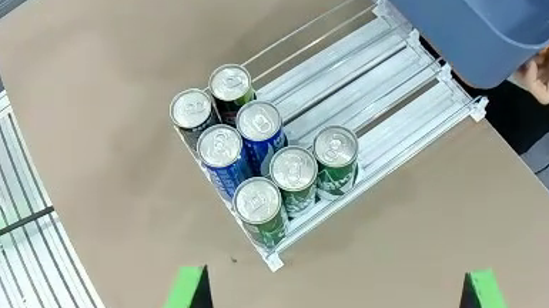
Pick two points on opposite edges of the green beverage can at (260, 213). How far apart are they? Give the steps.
Physical size ≈ 4.6 cm
Endpoints: (243, 223), (281, 203)
Size in pixels = sqrt((281 - 243)^2 + (223 - 203)^2) = 43 px
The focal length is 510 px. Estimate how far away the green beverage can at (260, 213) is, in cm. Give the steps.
Depth = focal length * physical size / size in pixels = 510 * 4.6 / 43 = 54.6 cm
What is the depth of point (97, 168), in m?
0.702
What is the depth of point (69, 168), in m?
0.701
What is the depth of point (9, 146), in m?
0.856
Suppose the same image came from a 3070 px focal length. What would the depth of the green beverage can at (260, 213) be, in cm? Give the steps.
Depth = focal length * physical size / size in pixels = 3070 * 4.6 / 43 = 328.4 cm
